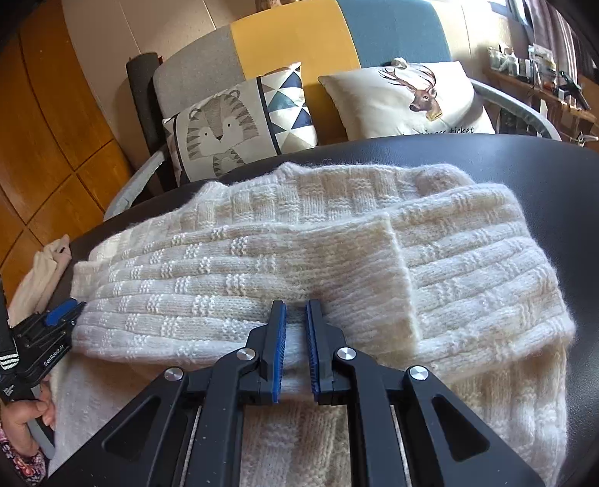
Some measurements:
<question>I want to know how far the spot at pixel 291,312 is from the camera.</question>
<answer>Approximately 117 millimeters</answer>
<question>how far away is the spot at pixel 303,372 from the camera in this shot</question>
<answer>Approximately 93 millimeters</answer>
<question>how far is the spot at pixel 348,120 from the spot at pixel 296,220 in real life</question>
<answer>Approximately 543 millimeters</answer>
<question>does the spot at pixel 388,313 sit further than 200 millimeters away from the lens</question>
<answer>No</answer>
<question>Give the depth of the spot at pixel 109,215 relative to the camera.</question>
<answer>Approximately 493 millimeters</answer>
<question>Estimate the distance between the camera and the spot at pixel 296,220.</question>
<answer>Approximately 181 millimeters</answer>
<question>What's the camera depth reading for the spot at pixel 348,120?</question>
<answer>Approximately 592 millimeters</answer>
